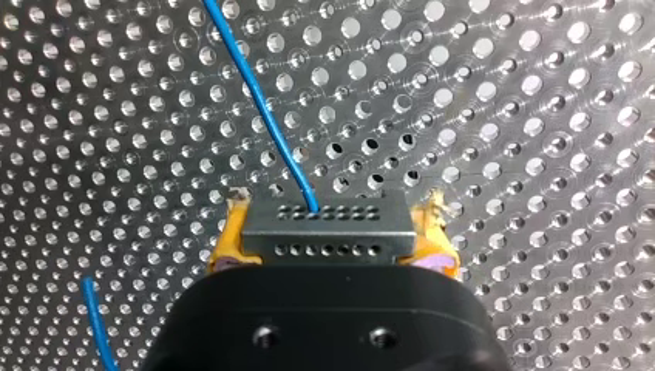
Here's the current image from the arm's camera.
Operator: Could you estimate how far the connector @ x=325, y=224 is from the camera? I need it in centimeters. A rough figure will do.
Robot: 11 cm.
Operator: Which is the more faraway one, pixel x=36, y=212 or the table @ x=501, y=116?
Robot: Pixel x=36, y=212.
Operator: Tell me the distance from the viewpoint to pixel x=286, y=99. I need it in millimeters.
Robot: 248 mm.
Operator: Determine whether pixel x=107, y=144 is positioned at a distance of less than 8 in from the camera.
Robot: No.
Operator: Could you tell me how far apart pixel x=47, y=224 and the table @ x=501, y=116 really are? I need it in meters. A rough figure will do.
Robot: 0.31 m.
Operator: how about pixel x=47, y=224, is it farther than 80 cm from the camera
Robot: No.
